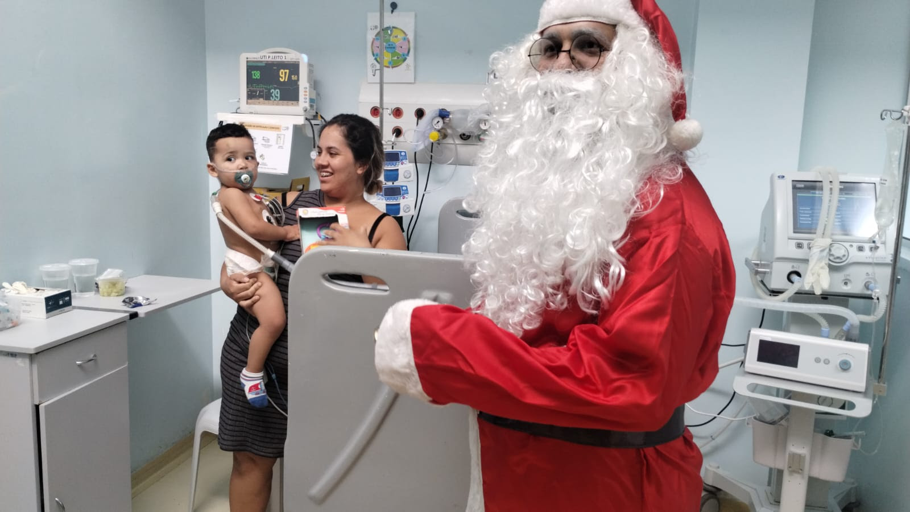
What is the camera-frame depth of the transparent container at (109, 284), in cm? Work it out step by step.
Edges: (96, 282), (126, 282)
Physical size parallel to the image plane ~ 10.9 cm
Size in pixels = 126 - 96 = 30 px
Focal length ~ 610 px
Distance = focal length * physical size / size in pixels = 610 * 10.9 / 30 = 221.6 cm
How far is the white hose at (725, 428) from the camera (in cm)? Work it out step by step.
Edges: (698, 443), (747, 408)
Physical size parallel to the image plane ~ 26.6 cm
Size in pixels = sqrt((747 - 698)**2 + (443 - 408)**2) = 60 px
Distance = focal length * physical size / size in pixels = 610 * 26.6 / 60 = 270.4 cm
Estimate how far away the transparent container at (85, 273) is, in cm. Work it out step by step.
Edges: (83, 258), (83, 293)
Physical size parallel to the image plane ~ 13.0 cm
Size in pixels = 293 - 258 = 35 px
Distance = focal length * physical size / size in pixels = 610 * 13.0 / 35 = 226.6 cm
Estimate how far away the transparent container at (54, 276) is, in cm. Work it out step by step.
Edges: (40, 275), (70, 275)
Physical size parallel to the image plane ~ 10.7 cm
Size in pixels = 70 - 40 = 30 px
Distance = focal length * physical size / size in pixels = 610 * 10.7 / 30 = 217.6 cm
